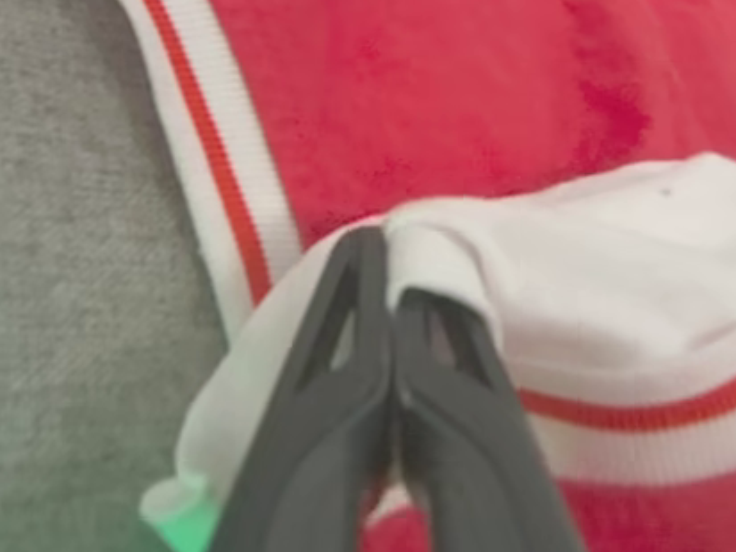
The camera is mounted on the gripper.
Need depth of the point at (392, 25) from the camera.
Around 0.154 m.
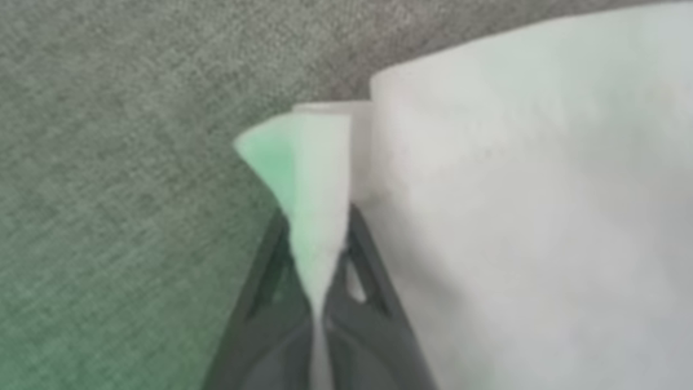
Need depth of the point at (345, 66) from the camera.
Around 0.093 m.
